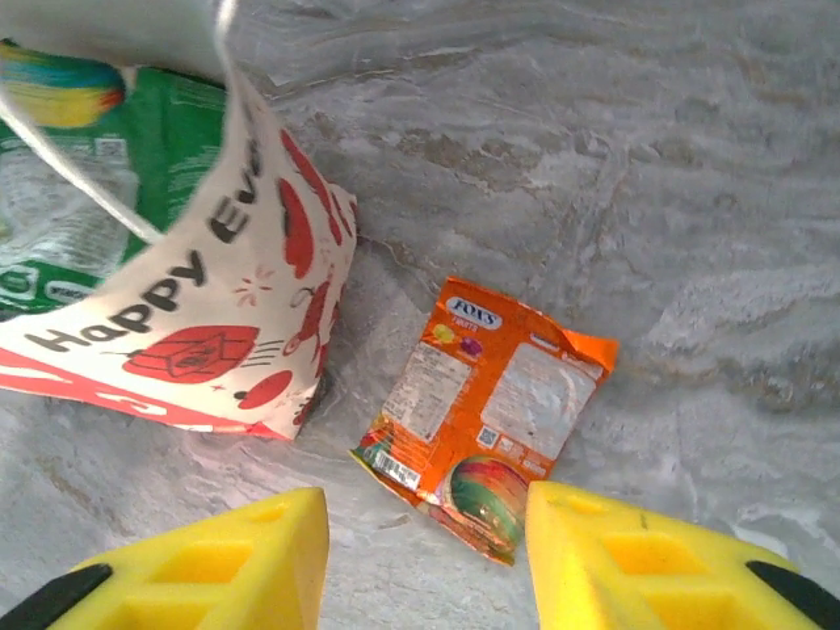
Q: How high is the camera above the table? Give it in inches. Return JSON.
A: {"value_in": 14.9}
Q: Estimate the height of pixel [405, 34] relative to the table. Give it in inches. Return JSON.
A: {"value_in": 0.0}
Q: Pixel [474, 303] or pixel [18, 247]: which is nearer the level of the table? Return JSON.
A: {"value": "pixel [474, 303]"}
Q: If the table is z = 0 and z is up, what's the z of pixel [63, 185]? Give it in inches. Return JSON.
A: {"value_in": 8.5}
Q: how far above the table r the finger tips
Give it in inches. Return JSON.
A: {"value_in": 11.1}
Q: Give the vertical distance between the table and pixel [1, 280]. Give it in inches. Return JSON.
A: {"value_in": 9.0}
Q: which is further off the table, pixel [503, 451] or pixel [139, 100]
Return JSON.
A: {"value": "pixel [139, 100]"}
